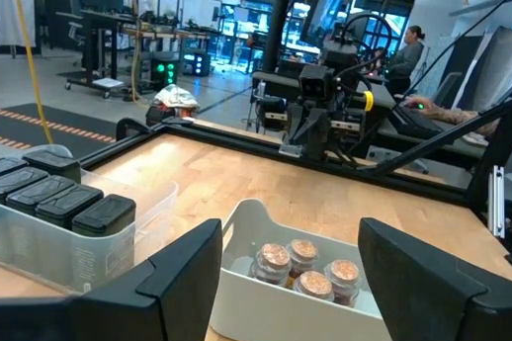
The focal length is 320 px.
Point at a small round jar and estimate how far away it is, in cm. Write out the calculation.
Position in the image: (312, 285)
Opposite edges: (297, 279), (332, 289)
Span in pixels = sqrt((332 - 297)^2 + (289 - 279)^2) = 36 px
True span ≈ 3.2 cm
Depth = focal length * true span / span in pixels = 320 * 3.2 / 36 = 28.4 cm
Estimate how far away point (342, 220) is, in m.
0.542
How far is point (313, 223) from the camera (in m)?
0.513
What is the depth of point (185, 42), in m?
4.944
